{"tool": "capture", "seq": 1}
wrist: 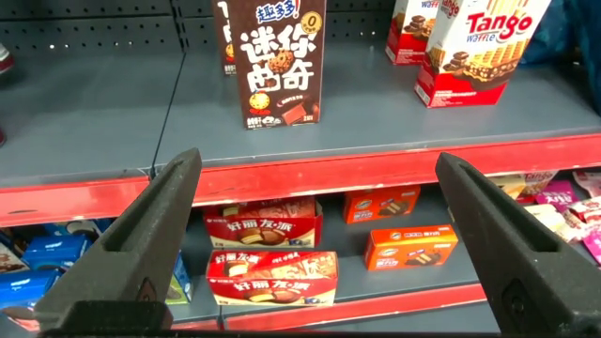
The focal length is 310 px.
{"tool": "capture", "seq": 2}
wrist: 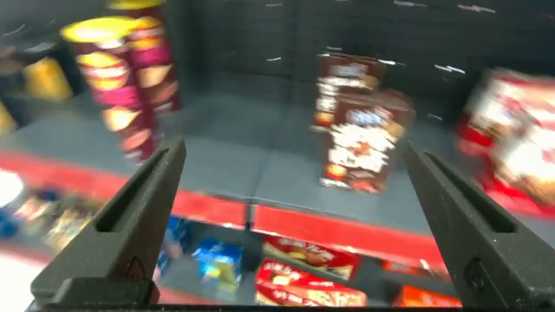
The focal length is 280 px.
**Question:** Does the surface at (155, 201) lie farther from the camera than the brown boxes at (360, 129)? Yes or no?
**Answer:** no

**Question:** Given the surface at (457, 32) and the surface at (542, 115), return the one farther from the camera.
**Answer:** surface at (457, 32)

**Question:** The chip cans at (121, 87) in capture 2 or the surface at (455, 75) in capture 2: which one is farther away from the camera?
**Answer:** surface at (455, 75) in capture 2

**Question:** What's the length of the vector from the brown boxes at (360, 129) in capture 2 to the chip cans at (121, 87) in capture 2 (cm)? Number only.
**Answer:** 30.9

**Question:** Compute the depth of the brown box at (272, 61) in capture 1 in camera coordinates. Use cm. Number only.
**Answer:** 30.7

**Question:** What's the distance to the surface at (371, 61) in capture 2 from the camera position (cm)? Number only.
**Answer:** 42.6

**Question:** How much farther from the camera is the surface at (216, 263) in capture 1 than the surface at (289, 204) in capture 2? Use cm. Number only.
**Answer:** 15.9

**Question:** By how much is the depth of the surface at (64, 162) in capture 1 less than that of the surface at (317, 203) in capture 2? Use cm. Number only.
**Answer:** 9.2

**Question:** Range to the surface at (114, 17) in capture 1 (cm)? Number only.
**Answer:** 46.4

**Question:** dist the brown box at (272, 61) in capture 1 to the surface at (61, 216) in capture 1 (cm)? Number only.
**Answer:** 26.2

